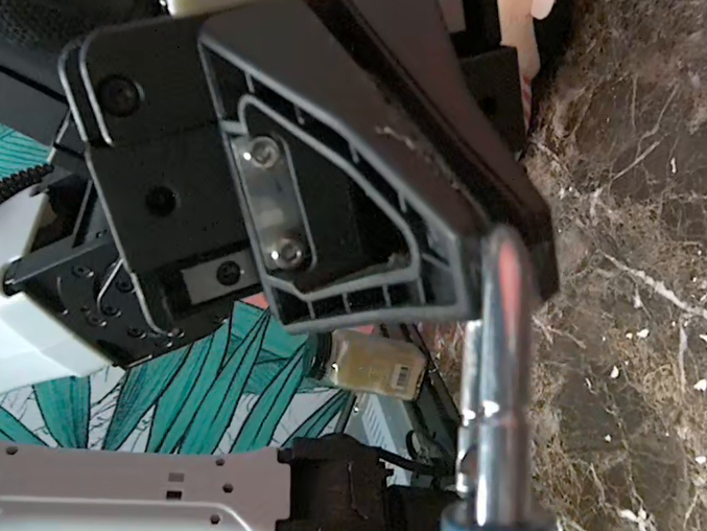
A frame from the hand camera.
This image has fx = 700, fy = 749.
Of the pair point 639,336 and point 300,94, the one farther out is point 639,336.
The distance separating point 616,292 and point 197,182 is roughly 13 inches.
Relative to the camera, point 239,191 sits at a depth of 6 inches.
Between point 508,299 and point 616,292, the greater distance from the camera belongs to point 616,292.
From the viewpoint of this photo, point 387,7 is 6 inches away.
The photo places point 197,182 at a depth of 6 inches.
